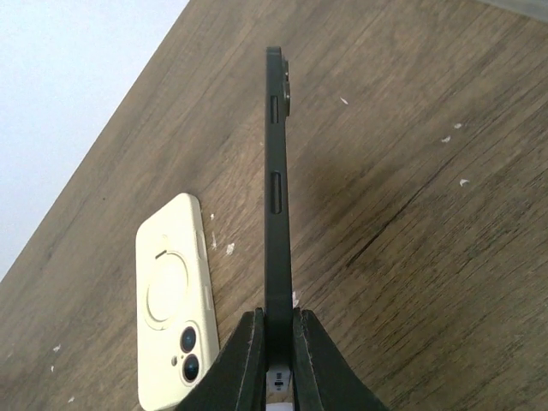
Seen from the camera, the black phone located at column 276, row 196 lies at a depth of 107 millimetres.
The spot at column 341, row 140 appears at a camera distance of 207 millimetres.
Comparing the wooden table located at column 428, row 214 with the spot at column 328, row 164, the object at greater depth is the spot at column 328, row 164.
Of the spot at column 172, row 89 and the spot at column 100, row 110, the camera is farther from the spot at column 100, row 110.
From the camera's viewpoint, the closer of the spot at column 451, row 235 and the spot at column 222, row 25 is the spot at column 451, row 235.
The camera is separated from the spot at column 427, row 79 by 184 millimetres.
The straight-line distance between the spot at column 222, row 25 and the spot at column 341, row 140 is 225 millimetres.
